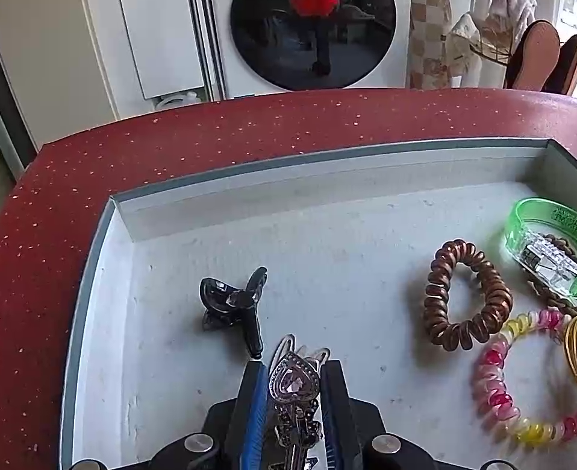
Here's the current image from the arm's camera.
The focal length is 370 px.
[request] Which of the spot at pixel (526, 364) and the spot at pixel (123, 172) is at the greater distance from the camera?
[reply] The spot at pixel (123, 172).
[request] What's the z-distance of the spot at pixel (367, 168) from the camera? Report lengths in cm.
[reply] 20.8 cm.
[request] Tell me the distance from the viewpoint to the spot at pixel (300, 443). Report lengths in cm.
[reply] 11.1 cm.
[request] At what distance from the camera does the spot at pixel (237, 408) appear? Report lengths in cm.
[reply] 8.9 cm.
[request] Estimate how far from the lens the spot at pixel (476, 400) is. Report lengths in cm.
[reply] 12.4 cm.
